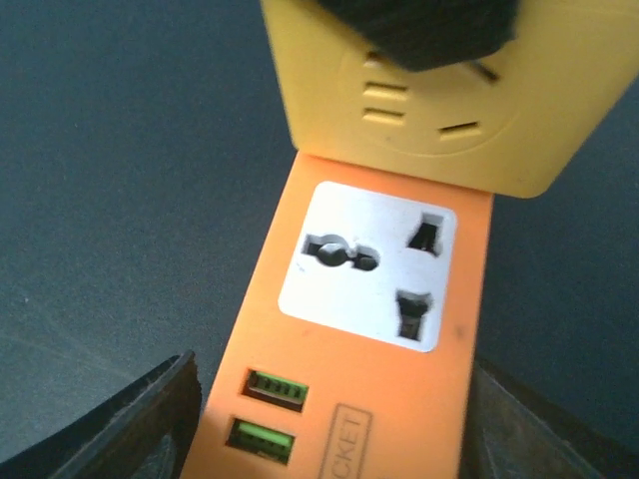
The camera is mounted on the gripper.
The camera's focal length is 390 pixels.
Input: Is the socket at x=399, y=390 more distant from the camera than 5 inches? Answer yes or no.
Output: No
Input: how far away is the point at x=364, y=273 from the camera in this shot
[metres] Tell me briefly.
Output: The distance from the camera to the point at x=364, y=273 is 0.084 metres.
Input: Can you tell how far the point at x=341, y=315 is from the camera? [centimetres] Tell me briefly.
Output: The point at x=341, y=315 appears at a camera distance of 8.1 centimetres.
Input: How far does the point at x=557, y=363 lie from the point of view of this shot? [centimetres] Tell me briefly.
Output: The point at x=557, y=363 sits 10.3 centimetres from the camera.
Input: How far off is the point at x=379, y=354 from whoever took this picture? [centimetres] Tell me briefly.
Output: The point at x=379, y=354 has a depth from the camera of 7.8 centimetres.
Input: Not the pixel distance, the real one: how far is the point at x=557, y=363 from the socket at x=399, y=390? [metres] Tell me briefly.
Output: As the crow flies, the point at x=557, y=363 to the socket at x=399, y=390 is 0.055 metres.
